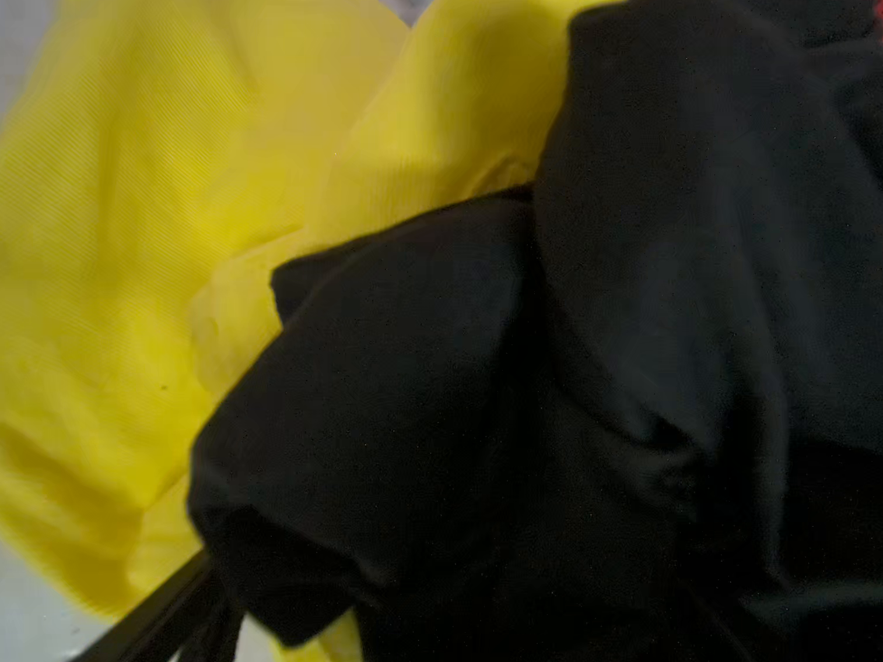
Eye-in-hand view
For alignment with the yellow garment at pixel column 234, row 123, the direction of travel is left.
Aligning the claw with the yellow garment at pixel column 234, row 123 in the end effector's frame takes 8.1 cm to the left and 8.4 cm up.
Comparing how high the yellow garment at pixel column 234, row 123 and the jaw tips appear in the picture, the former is higher.
